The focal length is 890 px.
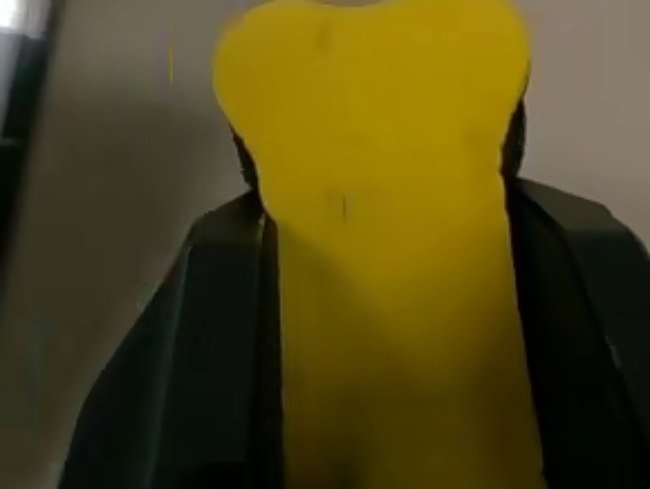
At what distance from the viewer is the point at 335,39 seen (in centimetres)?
9.6

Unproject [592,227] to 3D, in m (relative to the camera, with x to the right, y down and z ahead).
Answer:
(0.025, -0.002, 0.082)

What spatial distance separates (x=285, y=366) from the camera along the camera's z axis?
0.084 meters

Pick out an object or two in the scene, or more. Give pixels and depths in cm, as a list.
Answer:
- yellow eraser (388, 250): 8.7 cm

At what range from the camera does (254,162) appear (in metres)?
0.092

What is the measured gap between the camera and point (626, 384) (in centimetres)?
6.6

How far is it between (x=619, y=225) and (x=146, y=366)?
0.146 feet

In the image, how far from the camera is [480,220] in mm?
88

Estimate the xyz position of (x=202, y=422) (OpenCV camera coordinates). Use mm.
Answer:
(-9, 12, 64)

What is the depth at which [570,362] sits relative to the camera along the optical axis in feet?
0.249

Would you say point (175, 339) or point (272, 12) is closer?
point (175, 339)

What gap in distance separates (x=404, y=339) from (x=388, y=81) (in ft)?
0.091

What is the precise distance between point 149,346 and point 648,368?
0.127ft

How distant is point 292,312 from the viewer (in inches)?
3.37

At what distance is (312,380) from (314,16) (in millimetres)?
41

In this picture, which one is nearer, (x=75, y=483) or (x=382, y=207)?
(x=75, y=483)

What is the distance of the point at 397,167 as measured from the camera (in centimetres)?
9.0

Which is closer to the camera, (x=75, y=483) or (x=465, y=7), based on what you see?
(x=75, y=483)
